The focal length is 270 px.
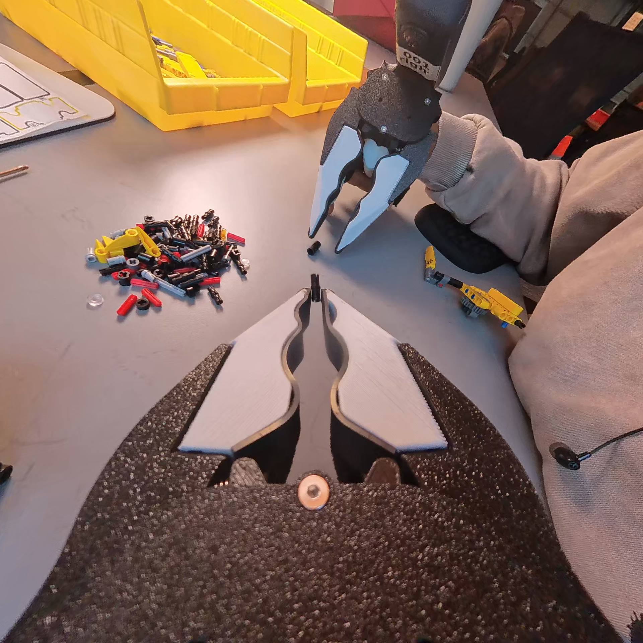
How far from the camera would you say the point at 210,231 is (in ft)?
0.760

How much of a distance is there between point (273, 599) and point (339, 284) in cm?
23.1

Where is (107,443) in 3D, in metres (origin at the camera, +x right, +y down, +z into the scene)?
(-0.107, 0.061, 0.135)

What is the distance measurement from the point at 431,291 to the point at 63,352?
1.011 feet

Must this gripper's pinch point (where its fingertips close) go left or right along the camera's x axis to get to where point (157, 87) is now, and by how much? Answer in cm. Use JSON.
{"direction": "left", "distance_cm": 15.8}

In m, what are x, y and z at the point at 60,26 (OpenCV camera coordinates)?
(-0.271, -0.306, 0.280)

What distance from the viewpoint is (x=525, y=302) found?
0.365m

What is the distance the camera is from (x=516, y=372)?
25.4 centimetres

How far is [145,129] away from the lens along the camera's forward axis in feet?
0.954

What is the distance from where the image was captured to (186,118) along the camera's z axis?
305 mm

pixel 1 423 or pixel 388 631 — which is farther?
pixel 1 423

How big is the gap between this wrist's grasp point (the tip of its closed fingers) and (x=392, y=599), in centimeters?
12.6

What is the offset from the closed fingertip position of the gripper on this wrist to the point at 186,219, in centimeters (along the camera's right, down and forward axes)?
(-11.6, -7.3, 7.8)

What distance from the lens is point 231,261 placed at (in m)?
0.229

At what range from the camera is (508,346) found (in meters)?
0.290

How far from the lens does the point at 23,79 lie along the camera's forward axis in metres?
0.246

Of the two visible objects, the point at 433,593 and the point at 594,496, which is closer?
the point at 433,593

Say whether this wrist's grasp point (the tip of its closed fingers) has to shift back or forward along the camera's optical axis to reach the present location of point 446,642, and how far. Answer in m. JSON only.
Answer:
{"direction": "back", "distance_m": 0.116}

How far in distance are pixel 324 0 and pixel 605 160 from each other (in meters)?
1.078

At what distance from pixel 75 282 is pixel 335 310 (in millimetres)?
175

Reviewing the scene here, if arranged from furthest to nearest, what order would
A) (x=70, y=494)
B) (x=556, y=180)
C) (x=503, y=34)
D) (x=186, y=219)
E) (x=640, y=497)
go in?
(x=503, y=34), (x=556, y=180), (x=186, y=219), (x=640, y=497), (x=70, y=494)

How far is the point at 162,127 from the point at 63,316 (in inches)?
9.83

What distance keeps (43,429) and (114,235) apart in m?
0.136

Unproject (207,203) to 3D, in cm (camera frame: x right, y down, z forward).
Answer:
(-10.9, -11.4, 26.0)

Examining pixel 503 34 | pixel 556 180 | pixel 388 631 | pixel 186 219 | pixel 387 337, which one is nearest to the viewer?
pixel 388 631

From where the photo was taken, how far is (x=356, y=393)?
7.8cm

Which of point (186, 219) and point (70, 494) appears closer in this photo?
point (70, 494)
